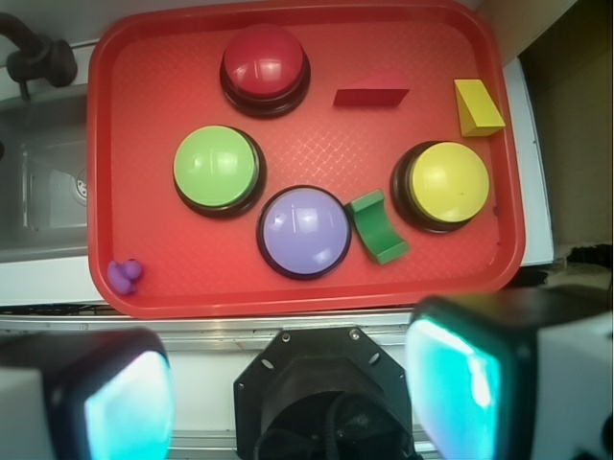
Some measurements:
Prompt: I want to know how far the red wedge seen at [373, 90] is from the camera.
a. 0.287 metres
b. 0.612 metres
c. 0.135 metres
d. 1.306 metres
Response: a.

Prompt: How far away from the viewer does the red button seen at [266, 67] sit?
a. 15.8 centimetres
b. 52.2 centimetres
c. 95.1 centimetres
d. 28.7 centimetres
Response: d.

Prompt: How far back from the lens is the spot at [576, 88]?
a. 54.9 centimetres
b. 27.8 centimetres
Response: b.

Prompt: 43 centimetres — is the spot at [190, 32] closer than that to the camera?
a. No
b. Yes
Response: b.

